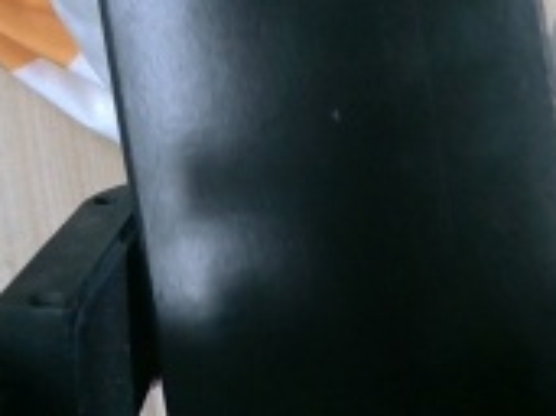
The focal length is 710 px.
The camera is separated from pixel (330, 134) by seventy millimetres.
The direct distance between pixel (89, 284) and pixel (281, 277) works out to nineteen millimetres.
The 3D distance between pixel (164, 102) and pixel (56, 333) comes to twenty-four millimetres.
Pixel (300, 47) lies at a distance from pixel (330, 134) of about nine millimetres.
